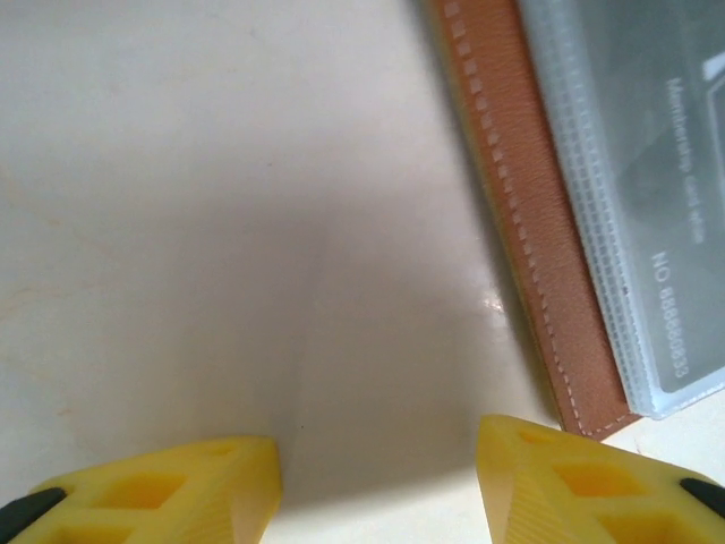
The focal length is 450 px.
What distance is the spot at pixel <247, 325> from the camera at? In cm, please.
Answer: 7.9
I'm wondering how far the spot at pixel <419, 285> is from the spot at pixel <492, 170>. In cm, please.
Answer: 2.4
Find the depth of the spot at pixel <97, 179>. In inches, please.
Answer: 2.7
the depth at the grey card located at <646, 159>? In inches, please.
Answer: 3.1
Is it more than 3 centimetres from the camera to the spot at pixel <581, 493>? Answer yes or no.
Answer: yes
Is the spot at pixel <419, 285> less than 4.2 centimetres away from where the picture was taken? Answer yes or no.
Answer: no
